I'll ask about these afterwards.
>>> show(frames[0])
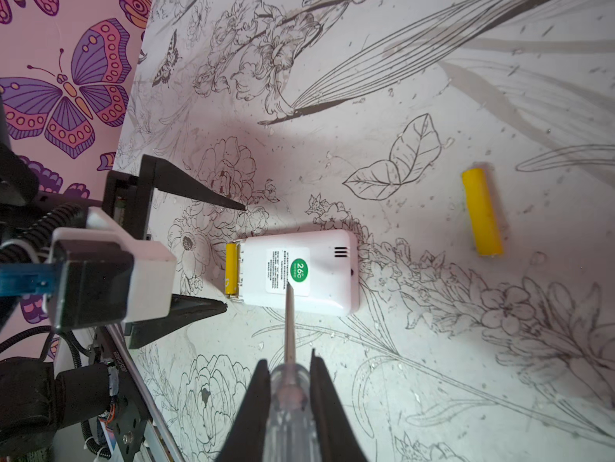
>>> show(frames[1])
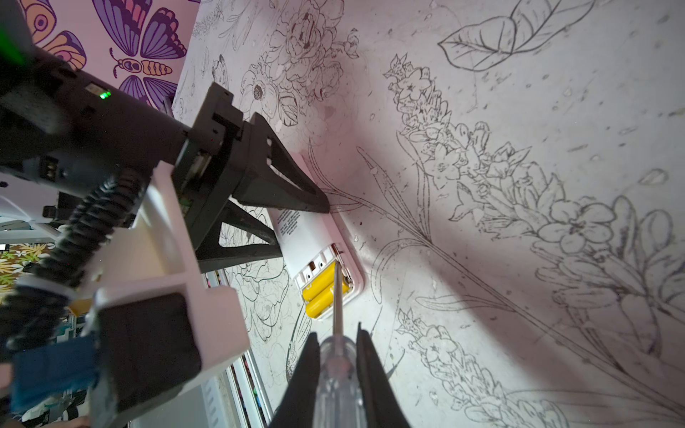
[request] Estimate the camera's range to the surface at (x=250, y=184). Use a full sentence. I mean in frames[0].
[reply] The z-distance from the camera to the surface at (x=250, y=184) is 254 millimetres.
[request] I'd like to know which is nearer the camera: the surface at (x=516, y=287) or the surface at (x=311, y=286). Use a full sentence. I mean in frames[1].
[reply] Depth-wise, of the surface at (x=516, y=287) and the surface at (x=311, y=286), the nearer is the surface at (x=516, y=287).
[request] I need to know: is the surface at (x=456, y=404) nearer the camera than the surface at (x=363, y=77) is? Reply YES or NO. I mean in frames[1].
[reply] YES
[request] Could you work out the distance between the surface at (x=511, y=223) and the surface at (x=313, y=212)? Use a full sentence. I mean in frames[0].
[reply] As the crow flies, the surface at (x=511, y=223) to the surface at (x=313, y=212) is 121 millimetres.
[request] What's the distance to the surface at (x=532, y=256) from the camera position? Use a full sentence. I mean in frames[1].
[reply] Judging by eye, the surface at (x=532, y=256) is 108 millimetres from the camera.
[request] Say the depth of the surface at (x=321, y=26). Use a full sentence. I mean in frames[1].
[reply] Relative to the camera, the surface at (x=321, y=26) sits at a depth of 216 millimetres.
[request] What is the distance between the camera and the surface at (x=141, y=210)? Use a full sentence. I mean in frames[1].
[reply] The camera sees the surface at (x=141, y=210) at a depth of 118 millimetres.
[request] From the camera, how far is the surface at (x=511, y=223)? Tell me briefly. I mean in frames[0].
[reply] The depth of the surface at (x=511, y=223) is 140 millimetres.
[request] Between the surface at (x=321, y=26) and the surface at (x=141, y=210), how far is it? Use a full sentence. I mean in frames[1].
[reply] In the real scene, the surface at (x=141, y=210) and the surface at (x=321, y=26) are separated by 200 millimetres, point to point.
